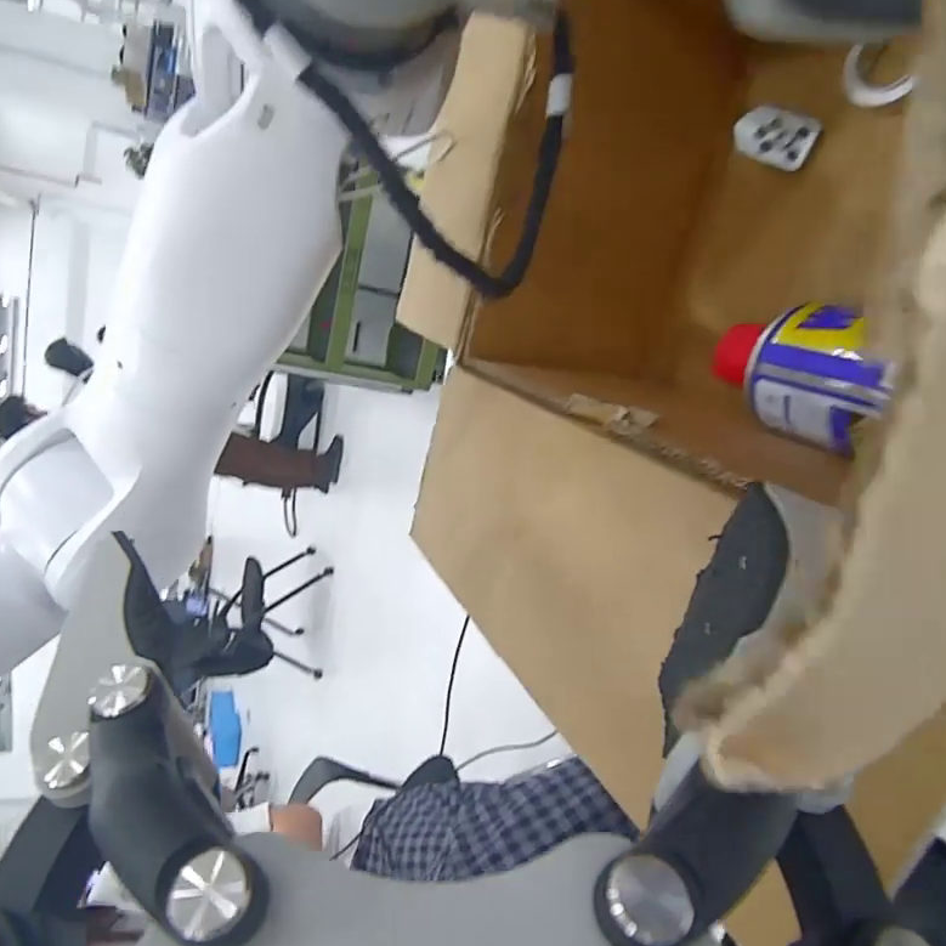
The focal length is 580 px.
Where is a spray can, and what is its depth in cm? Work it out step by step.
Location: (809, 374)
Edges: (779, 431), (829, 305)
Apparent size = sqrt((829 - 779)**2 + (431 - 305)**2) = 136 px
True size ~ 6.1 cm
Distance = focal length * true size / apparent size = 580 * 6.1 / 136 = 26.0 cm
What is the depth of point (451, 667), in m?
1.977
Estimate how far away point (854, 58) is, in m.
0.281
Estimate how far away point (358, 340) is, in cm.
203.7
